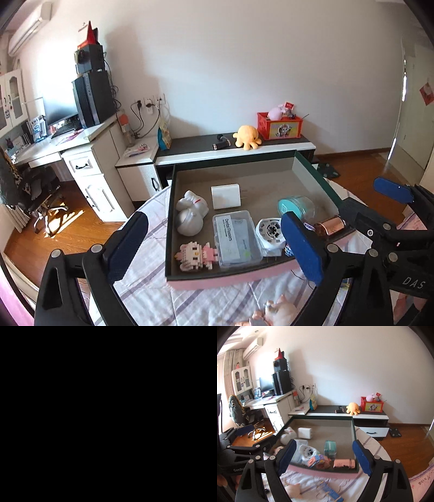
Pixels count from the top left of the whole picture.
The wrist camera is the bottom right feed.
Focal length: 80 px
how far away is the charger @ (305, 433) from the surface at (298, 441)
Estimated: 2.0 inches.
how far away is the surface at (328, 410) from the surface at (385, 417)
Estimated: 33.3 inches.
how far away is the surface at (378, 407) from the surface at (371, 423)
Estimated: 11.0 inches.
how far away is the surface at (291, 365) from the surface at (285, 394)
Estimated: 22.0 inches.
